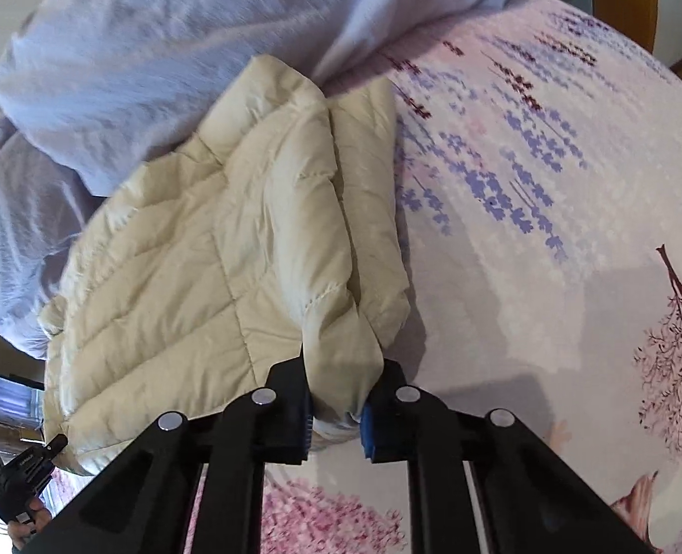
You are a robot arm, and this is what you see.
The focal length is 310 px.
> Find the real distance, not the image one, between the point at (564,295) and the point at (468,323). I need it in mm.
58 mm
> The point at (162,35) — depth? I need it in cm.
17.4 cm
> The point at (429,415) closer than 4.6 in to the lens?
yes
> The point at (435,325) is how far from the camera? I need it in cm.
16.3 cm
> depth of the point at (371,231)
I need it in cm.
13.3 cm
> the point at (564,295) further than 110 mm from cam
yes
